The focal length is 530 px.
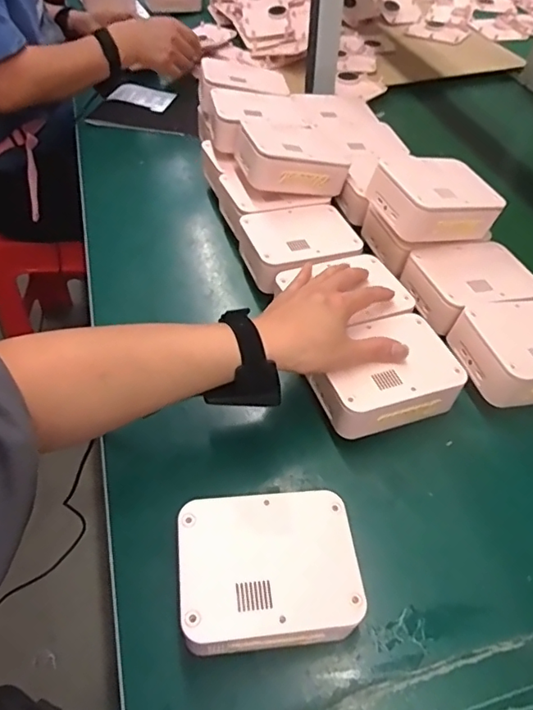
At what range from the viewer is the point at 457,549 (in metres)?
0.434

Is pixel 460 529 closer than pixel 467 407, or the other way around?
pixel 460 529

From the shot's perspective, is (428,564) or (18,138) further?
(18,138)

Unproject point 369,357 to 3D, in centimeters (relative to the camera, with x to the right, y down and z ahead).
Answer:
(9.2, 0.2, 47.5)

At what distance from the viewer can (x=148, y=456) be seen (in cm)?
49.6

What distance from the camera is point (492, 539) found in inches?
17.21

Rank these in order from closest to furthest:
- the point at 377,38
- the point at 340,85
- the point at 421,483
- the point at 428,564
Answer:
the point at 428,564 → the point at 421,483 → the point at 340,85 → the point at 377,38

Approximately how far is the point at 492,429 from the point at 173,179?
0.580 metres

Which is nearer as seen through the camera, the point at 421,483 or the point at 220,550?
the point at 220,550

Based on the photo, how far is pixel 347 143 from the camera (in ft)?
2.418

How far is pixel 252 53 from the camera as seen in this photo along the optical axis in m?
1.045

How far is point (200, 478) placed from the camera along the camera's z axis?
19.12 inches

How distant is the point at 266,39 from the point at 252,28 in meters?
0.054

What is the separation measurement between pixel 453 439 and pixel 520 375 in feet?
0.271

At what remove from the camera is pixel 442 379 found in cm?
48.0

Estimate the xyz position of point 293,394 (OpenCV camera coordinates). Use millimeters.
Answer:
(27, 40, 535)

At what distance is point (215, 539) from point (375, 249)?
40.0 cm

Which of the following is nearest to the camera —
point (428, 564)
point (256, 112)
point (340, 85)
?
point (428, 564)

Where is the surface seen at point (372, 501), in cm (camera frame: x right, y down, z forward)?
(9.3, 12.8, 46.1)

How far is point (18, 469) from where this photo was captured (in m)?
0.334

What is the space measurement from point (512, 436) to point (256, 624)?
29.5cm

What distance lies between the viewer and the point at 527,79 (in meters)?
1.003

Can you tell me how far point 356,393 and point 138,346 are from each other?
190mm
